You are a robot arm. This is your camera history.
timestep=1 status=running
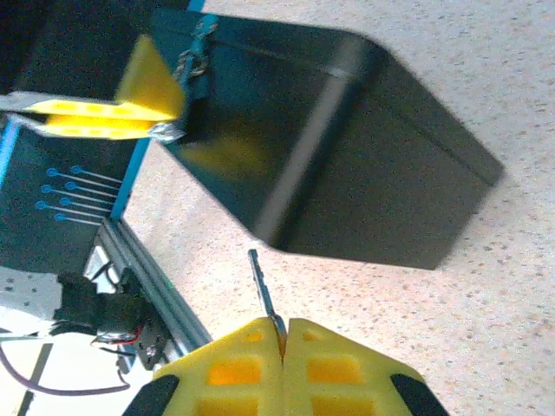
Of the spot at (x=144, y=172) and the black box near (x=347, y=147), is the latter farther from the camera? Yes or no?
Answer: no
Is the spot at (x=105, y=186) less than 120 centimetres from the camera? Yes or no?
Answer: yes
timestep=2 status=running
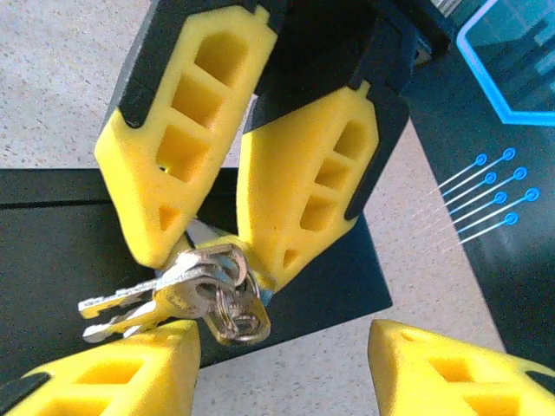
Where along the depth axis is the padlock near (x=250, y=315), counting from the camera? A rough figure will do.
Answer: 8 centimetres
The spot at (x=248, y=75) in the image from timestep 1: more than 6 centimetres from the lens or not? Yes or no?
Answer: yes
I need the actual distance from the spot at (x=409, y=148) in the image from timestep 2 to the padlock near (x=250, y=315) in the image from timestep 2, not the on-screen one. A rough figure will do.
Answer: 62 centimetres
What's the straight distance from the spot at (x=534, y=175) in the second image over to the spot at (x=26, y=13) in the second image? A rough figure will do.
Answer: 69 centimetres
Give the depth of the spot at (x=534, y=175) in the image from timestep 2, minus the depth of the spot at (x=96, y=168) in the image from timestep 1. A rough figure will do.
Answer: -26 centimetres
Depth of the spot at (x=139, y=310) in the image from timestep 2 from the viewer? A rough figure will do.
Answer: 8 centimetres
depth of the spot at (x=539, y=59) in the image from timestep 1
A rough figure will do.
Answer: 23 centimetres
